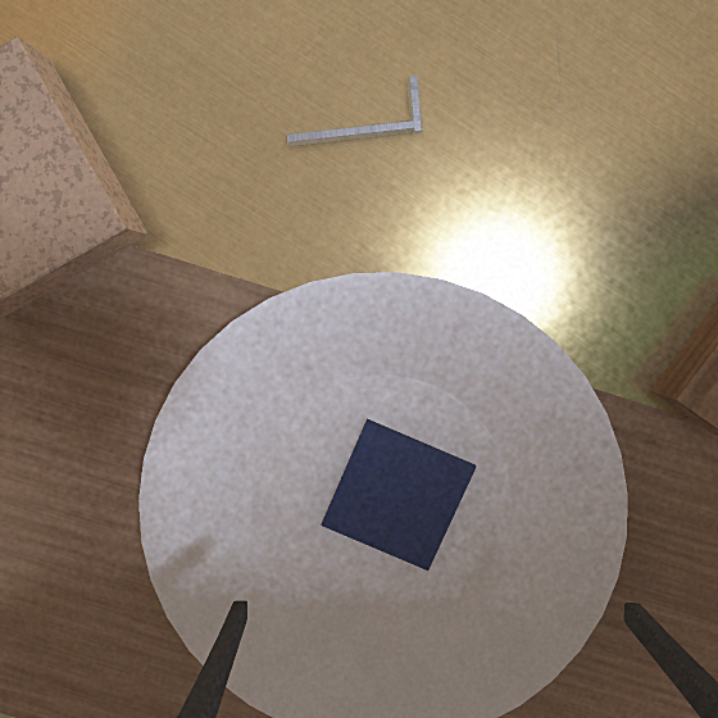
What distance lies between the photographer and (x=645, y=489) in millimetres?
276

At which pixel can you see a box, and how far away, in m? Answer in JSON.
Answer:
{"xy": [51, 183], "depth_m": 0.244}

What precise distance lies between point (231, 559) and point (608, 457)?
17.7 cm

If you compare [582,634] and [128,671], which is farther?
[128,671]

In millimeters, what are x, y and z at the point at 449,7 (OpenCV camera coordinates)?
(40, -154, 257)

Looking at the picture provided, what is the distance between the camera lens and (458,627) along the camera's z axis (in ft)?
0.913

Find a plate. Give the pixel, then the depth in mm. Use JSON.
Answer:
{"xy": [346, 598], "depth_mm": 282}

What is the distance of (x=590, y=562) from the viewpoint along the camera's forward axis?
0.856 ft

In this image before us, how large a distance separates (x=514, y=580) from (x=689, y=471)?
0.096 meters

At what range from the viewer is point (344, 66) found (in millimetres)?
261

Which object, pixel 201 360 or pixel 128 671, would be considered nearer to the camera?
pixel 201 360

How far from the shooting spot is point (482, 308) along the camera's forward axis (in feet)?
0.813

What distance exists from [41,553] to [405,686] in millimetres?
188

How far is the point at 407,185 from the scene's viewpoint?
10.44 inches

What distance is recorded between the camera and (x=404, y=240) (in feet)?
0.879

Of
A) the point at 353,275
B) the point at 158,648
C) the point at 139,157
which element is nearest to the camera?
the point at 353,275

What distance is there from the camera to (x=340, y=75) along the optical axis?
0.857ft

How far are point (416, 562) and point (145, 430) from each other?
14.3 cm

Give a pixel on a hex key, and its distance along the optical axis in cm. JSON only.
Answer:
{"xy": [369, 130], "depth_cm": 25.9}

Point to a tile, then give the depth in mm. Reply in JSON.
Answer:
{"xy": [398, 494], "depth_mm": 272}

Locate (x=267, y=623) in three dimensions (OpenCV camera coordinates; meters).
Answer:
(-0.043, 0.125, 0.278)
